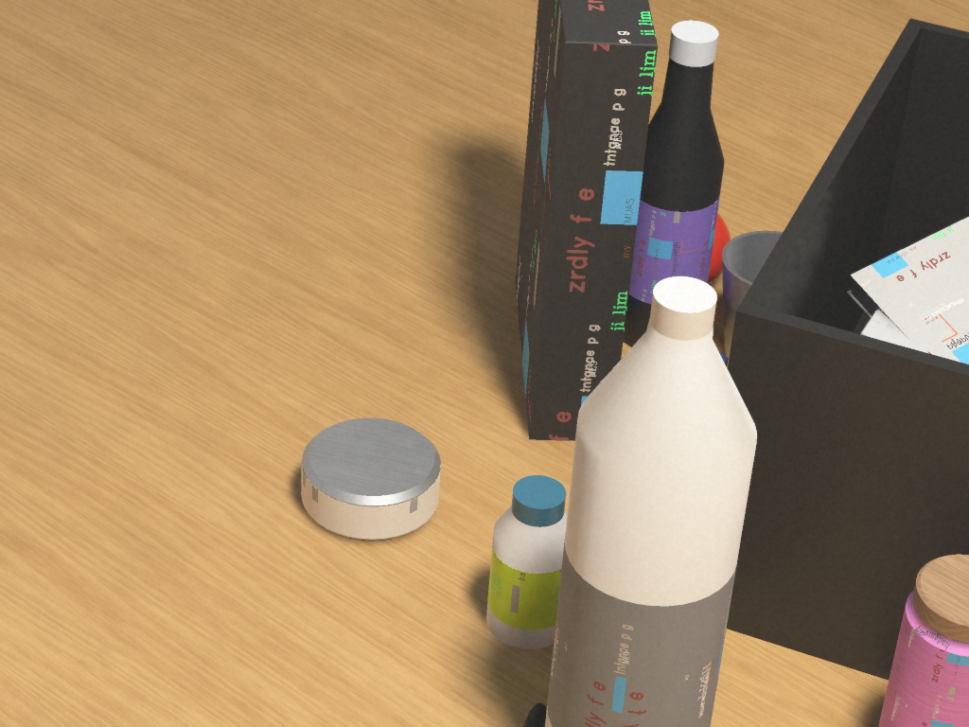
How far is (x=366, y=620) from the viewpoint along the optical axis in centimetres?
135.5

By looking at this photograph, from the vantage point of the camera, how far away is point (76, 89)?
1831mm

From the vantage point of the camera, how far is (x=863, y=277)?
4.646ft

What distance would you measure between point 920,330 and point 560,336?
0.728 feet

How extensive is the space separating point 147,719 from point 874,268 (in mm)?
513

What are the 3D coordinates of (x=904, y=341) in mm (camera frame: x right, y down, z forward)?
(249, -13, 1384)

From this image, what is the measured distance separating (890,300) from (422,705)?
376mm

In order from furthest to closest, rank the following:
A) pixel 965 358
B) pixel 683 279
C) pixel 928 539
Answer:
pixel 965 358
pixel 928 539
pixel 683 279

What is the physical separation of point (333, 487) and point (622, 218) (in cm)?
23.7

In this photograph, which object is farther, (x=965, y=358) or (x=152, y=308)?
(x=152, y=308)

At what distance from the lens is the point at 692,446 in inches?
43.36

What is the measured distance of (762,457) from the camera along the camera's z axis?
50.83 inches

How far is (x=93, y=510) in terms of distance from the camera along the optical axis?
4.659ft

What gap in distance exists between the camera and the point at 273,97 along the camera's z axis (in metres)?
1.840

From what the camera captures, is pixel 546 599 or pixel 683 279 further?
pixel 546 599

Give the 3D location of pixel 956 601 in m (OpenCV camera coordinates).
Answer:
(0.242, 0.122, 1.194)

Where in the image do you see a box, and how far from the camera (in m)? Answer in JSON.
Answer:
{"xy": [580, 200], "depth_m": 1.396}

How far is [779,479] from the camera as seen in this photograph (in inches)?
50.97

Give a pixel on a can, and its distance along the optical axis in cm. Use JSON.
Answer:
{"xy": [370, 479], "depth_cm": 140.5}
